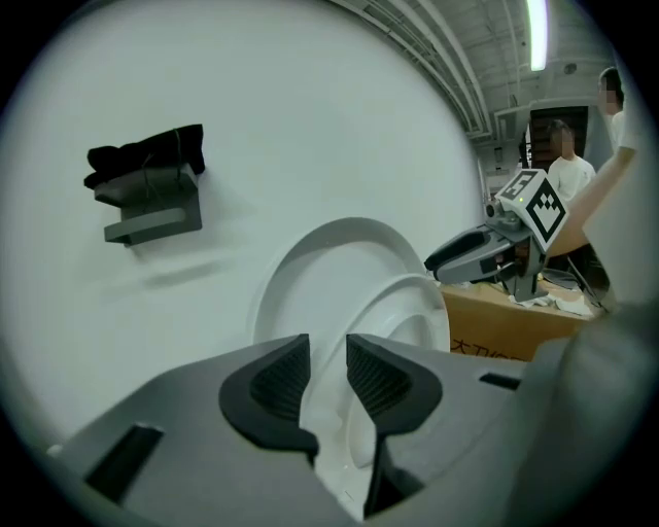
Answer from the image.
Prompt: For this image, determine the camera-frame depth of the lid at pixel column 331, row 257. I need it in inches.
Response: 8.7 inches

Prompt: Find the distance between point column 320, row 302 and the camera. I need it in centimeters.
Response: 20.6 centimeters

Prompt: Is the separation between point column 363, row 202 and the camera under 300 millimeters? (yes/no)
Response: No

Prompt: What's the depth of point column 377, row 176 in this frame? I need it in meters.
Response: 0.492 meters

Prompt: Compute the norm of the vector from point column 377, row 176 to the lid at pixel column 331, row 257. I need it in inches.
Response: 17.0 inches

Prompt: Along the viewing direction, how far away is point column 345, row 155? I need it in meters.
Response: 0.417 meters

